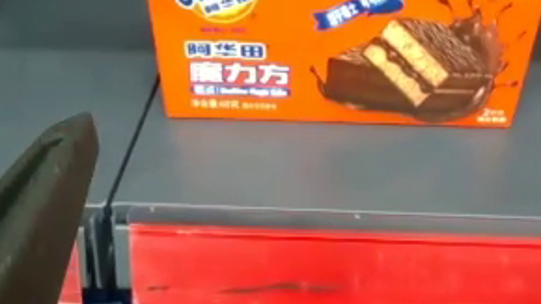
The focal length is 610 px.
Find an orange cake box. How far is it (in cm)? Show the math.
Pixel: (346, 8)
Opposite edges: (150, 7), (540, 13)
Apparent span = √((540 − 150)² + (13 − 7)²) = 390 px
True span ≈ 16.5 cm
Depth = focal length × true span / apparent span = 610 × 16.5 / 390 = 25.8 cm
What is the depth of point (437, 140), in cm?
28.9
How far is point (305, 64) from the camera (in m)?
0.275
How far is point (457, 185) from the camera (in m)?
0.266
